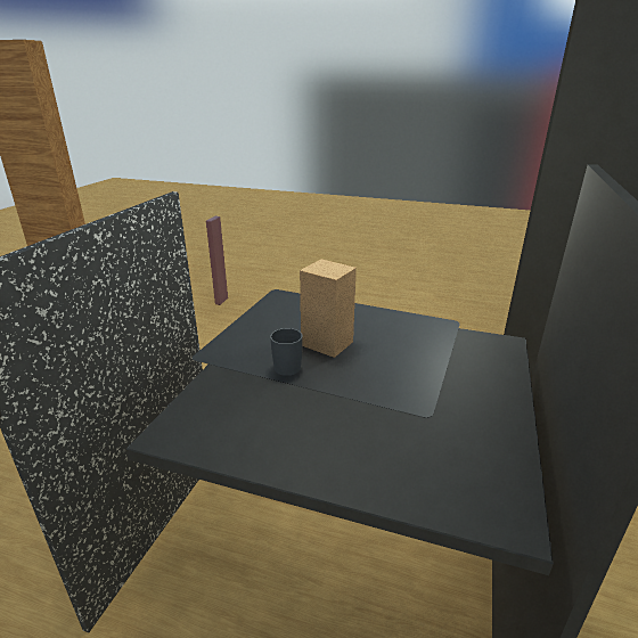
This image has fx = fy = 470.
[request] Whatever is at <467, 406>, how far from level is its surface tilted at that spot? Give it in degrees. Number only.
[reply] 0
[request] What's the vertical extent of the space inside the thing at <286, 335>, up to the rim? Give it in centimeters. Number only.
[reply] 8.3
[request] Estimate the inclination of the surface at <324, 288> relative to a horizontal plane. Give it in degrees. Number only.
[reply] 90
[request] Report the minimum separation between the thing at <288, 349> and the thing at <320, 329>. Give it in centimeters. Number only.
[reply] 6.1
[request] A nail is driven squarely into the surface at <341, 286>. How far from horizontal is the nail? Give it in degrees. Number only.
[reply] 0
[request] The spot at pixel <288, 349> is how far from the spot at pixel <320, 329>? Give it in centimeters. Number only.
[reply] 12.2
